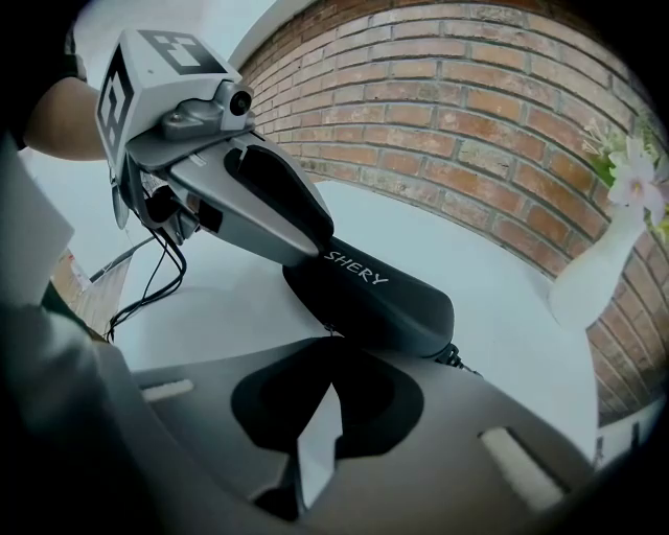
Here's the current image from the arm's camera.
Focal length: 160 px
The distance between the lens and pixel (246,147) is 9.1 cm.
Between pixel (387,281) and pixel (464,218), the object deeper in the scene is pixel (464,218).
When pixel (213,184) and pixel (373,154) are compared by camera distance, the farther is pixel (373,154).
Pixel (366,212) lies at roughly 32.8 cm from the camera.
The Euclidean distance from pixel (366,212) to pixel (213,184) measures 30.2 cm.
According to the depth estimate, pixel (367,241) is 24.5 cm from the camera.
